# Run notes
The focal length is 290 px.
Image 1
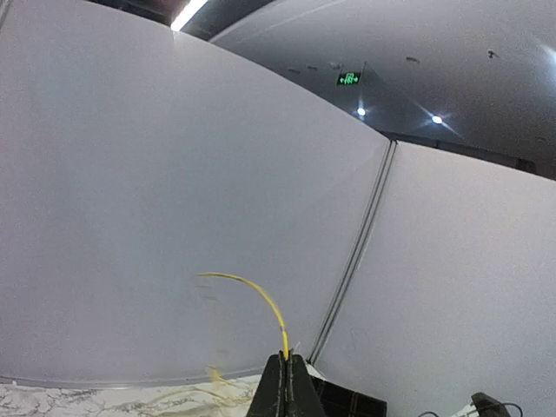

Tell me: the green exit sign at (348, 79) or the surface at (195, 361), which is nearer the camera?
the surface at (195, 361)

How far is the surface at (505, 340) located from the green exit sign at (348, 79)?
around 284.3 cm

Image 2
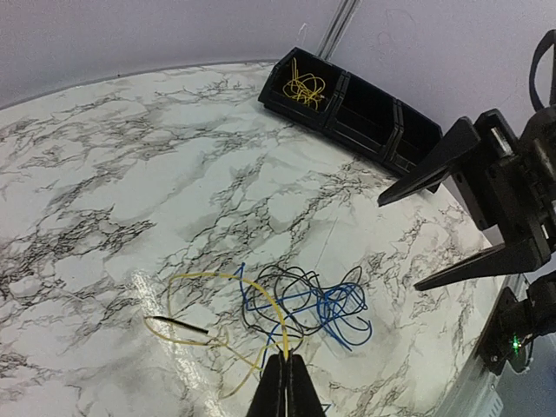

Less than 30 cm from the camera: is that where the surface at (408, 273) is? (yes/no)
no

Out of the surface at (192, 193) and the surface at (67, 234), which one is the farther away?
the surface at (192, 193)

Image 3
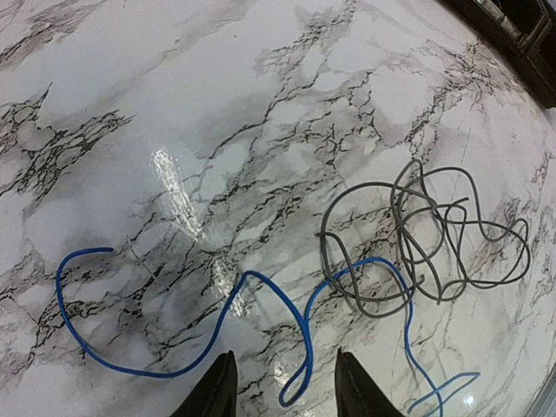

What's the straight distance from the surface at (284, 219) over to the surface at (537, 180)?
around 28.4 cm

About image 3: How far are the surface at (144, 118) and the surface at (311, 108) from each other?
around 9.0 cm

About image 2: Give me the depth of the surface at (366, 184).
around 47.5 cm

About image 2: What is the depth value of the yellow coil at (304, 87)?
around 54.3 cm

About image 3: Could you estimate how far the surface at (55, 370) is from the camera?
around 9.7 cm

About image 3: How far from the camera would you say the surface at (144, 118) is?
around 12.9 cm

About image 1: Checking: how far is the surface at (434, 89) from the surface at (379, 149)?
around 193.9 cm

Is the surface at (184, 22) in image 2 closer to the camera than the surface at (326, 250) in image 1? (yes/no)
yes

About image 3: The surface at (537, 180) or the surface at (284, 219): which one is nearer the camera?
the surface at (284, 219)

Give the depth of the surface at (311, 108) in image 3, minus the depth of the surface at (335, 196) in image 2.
-27.5 cm

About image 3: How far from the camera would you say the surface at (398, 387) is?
around 14.5 cm

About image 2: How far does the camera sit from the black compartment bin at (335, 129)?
around 48.0 cm

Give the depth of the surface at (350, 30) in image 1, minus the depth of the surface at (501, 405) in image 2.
164.1 cm

